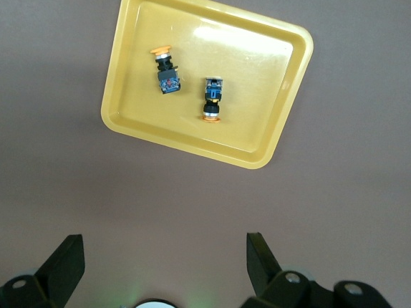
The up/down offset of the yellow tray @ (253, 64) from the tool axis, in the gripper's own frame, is fifteen centimetres up.
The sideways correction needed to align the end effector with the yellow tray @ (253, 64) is fourteen centimetres to the right.
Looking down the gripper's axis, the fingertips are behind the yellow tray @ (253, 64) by thirty-five centimetres.
